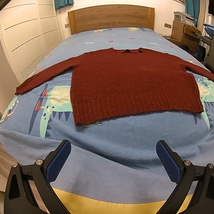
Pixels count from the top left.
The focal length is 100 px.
For this image, determine the depth of the spot at pixel (98, 185).
Answer:
0.159 meters
Judging from the image, how far is the bed at (112, 164) from the dark red knit sweater at (128, 82)?
Answer:
0.240 meters
I'd like the distance from the camera to the dark red knit sweater at (128, 82).
Answer:
0.308 meters
What distance separates the spot at pixel (184, 79) from the spot at pixel (90, 159)?
Answer:
0.390 meters
Depth reading at the bed at (112, 164)?
Answer:
0.188 meters
